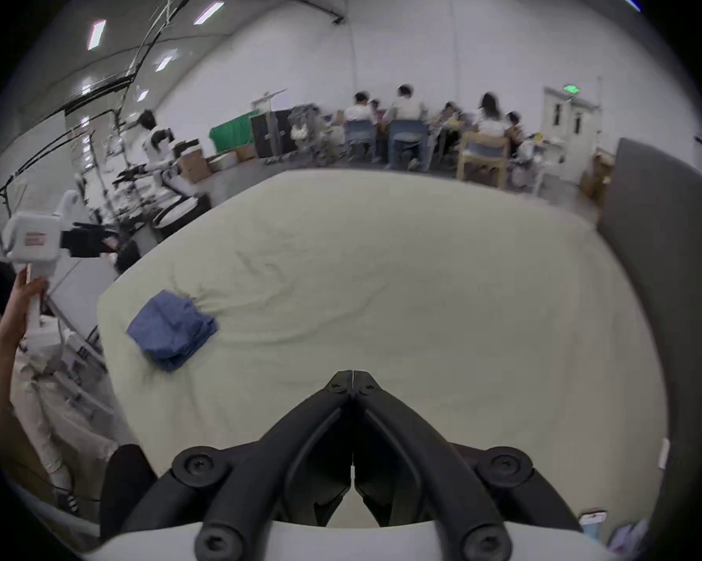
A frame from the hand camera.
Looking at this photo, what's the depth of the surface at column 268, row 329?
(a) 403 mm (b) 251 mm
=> (a) 403 mm
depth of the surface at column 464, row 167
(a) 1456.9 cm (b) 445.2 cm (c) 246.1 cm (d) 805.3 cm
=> (c) 246.1 cm
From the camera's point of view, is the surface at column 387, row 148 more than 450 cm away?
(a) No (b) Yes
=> (a) No
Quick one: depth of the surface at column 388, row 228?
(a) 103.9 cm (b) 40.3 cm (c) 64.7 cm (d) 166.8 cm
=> (c) 64.7 cm
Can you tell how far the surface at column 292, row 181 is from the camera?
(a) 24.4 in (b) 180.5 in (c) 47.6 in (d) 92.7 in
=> (c) 47.6 in
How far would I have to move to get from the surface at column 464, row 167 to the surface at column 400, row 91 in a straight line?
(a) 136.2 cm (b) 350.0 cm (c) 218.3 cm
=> (a) 136.2 cm
